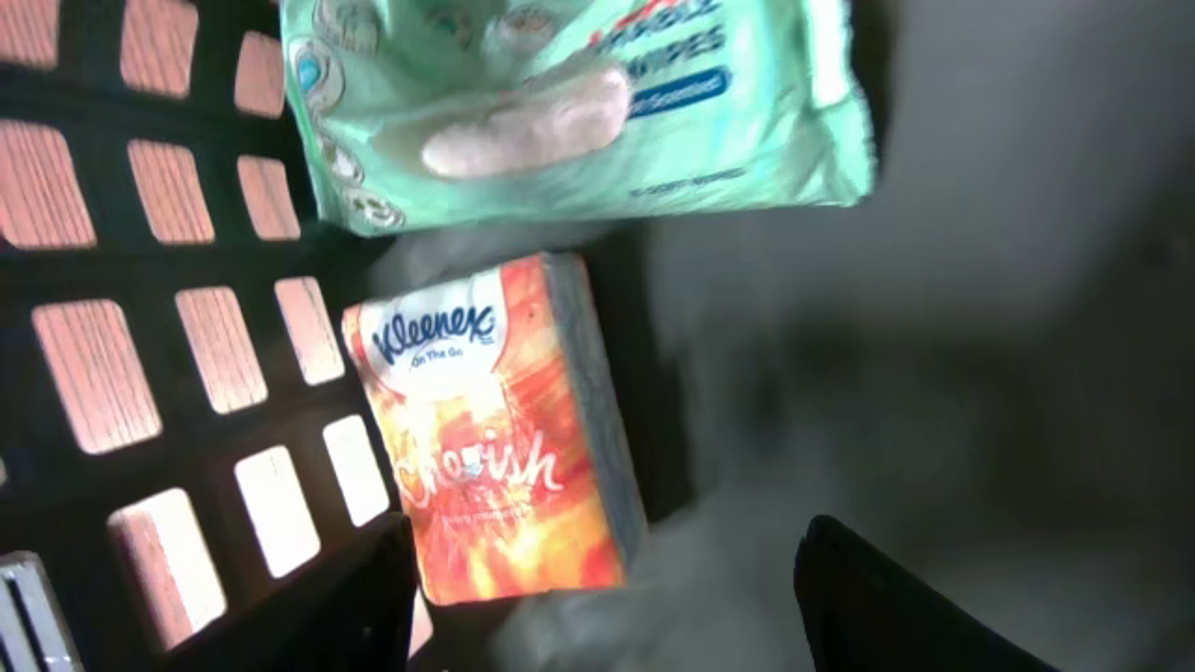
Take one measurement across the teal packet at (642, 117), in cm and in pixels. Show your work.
Real size: about 10.8 cm
Edges: (295, 117), (867, 117)
Size in the image = 867 - 295 = 572 px
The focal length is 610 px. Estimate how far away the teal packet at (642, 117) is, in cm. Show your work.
Depth = focal length * real size / size in the image = 610 * 10.8 / 572 = 11.5 cm
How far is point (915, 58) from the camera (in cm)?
12.4
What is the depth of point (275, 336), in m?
0.133
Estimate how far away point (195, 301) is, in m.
0.119
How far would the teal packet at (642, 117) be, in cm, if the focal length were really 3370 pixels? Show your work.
Depth = focal length * real size / size in the image = 3370 * 10.8 / 572 = 63.6 cm
